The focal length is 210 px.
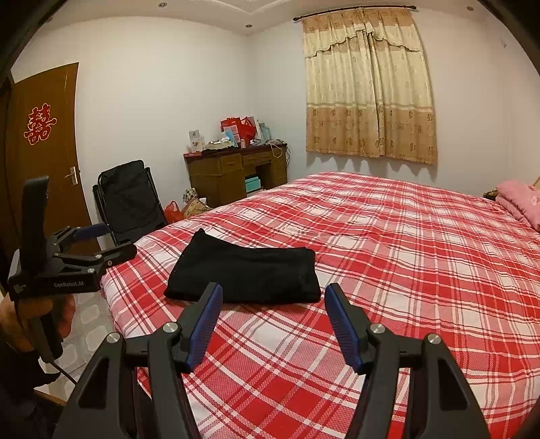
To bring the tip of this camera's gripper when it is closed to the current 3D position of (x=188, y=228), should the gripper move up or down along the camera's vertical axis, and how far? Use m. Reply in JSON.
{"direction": "up", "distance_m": 0.051}

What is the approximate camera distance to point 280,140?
8.461 ft

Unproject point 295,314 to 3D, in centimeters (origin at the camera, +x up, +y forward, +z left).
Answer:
(-13.4, 31.9, -3.9)

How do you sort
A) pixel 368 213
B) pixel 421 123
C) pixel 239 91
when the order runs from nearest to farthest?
pixel 368 213, pixel 421 123, pixel 239 91

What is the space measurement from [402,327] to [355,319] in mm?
270

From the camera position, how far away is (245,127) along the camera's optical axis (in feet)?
7.72

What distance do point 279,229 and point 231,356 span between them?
413 mm

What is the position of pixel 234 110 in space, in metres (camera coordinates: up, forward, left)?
(1.661, 2.445, 0.503)

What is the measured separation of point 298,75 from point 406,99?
1.39 metres

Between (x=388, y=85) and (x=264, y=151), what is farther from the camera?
(x=264, y=151)

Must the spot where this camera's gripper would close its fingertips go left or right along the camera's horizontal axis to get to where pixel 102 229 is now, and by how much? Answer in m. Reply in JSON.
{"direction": "left", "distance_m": 0.235}

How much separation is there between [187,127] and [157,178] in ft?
2.27

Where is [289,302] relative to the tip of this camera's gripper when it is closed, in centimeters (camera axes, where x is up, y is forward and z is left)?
(-8.2, 20.7, -2.9)

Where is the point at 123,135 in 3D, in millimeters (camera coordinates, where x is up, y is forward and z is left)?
(972, 1517, 1494)

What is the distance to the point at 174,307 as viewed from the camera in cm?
33.2

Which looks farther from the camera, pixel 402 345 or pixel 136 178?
pixel 136 178

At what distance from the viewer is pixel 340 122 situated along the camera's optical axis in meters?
2.01

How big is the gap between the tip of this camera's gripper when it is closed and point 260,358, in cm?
18.1

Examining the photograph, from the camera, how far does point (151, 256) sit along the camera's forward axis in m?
0.47

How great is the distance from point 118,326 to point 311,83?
2734 mm

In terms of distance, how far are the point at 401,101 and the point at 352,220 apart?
6.202 feet

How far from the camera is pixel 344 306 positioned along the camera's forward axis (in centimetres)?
9.0

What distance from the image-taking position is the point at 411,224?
58.6cm

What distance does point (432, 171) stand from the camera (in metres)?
1.62

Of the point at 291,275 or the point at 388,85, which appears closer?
the point at 291,275

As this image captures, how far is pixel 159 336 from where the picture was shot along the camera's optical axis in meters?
0.07

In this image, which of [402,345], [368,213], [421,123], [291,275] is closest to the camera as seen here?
[402,345]
